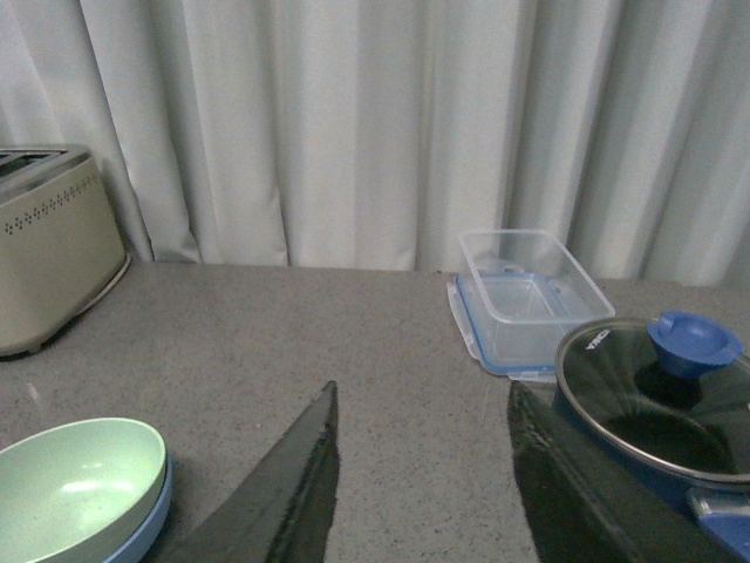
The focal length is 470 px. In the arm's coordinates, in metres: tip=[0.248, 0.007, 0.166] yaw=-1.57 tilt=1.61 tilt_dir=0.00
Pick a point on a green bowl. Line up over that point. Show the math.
Green bowl: pixel (82, 481)
Going straight down, the gripper lands: below the picture
Offset right in the picture ≈ -0.245 m
Offset up in the picture ≈ 0.170 m
Picture right, in the arm's axes = (cos(yaw), sin(yaw)) = (cos(-1.57), sin(-1.57)) = (0.001, -1.000)
Picture up, in the arm's axes = (-sin(yaw), cos(yaw)) = (1.000, 0.001)
Move = offset right * picture right + offset up * picture up = -0.245 * (0.001, -1.000) + 0.170 * (1.000, 0.001) = (0.170, 0.245) m
New position = tip + move = (0.248, 0.007) + (0.170, 0.245) = (0.418, 0.252) m
Length of the move = sqrt(0.170^2 + 0.245^2) = 0.298 m
Lined up to begin with (within 0.02 m)? 0.298 >= 0.02, so no
